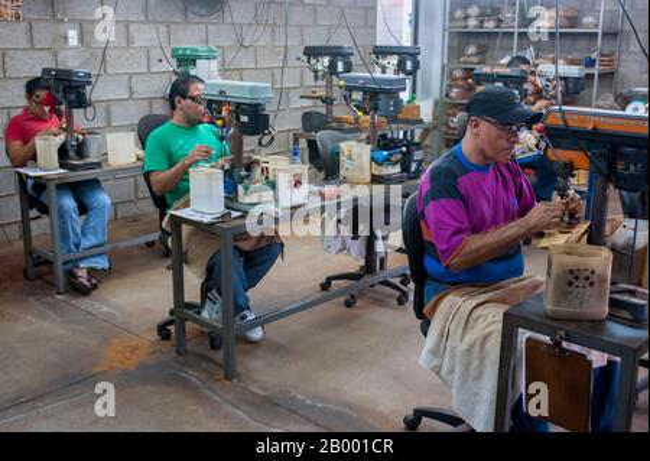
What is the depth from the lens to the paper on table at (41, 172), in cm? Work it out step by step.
Opposite edges: (15, 171), (68, 171)
Physical span parallel to the image plane: about 26.1 cm
Span in pixels = 68 - 15 = 53 px
Focal length: about 700 px
Depth = focal length * physical span / span in pixels = 700 * 26.1 / 53 = 344.7 cm
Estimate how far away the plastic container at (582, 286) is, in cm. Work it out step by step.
Opposite edges: (578, 243), (578, 320)
Physical span parallel to the image plane: about 16.9 cm
Span in pixels = 320 - 243 = 77 px
Depth = focal length * physical span / span in pixels = 700 * 16.9 / 77 = 153.6 cm
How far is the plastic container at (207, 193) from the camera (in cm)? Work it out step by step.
Opposite edges: (207, 166), (207, 214)
Physical span parallel to the image plane: about 17.6 cm
Span in pixels = 214 - 166 = 48 px
Depth = focal length * physical span / span in pixels = 700 * 17.6 / 48 = 256.7 cm
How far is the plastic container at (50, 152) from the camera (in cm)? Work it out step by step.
Opposite edges: (50, 135), (50, 170)
Physical span parallel to the image plane: about 17.5 cm
Span in pixels = 170 - 135 = 35 px
Depth = focal length * physical span / span in pixels = 700 * 17.5 / 35 = 350.0 cm
